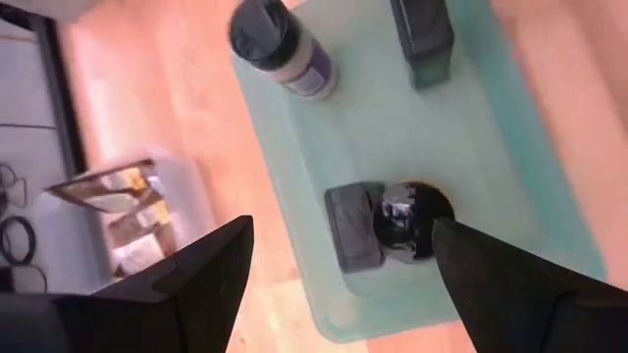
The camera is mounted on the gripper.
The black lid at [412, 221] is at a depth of 0.170 m.
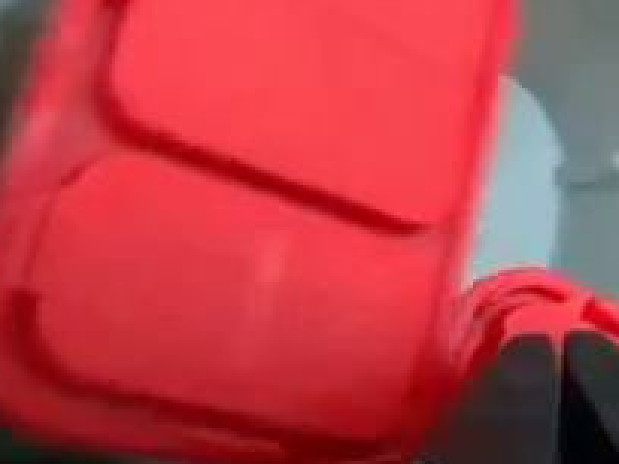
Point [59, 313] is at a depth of 0.084 m.
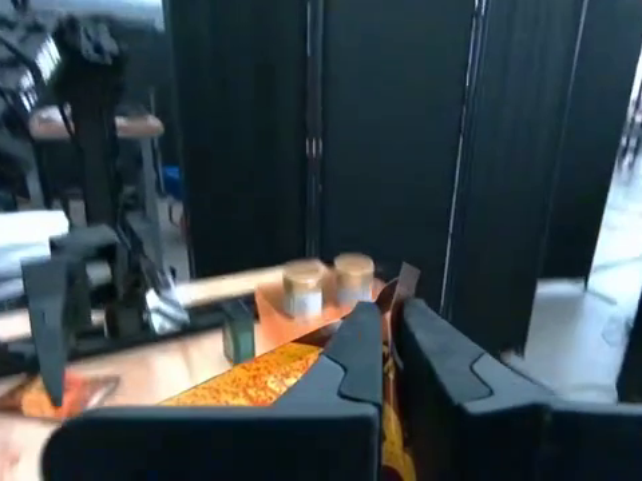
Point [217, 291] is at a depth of 0.764 m.
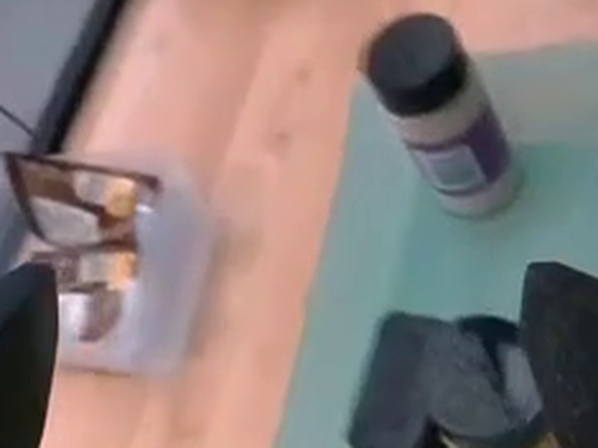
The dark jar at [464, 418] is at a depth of 0.291 m.
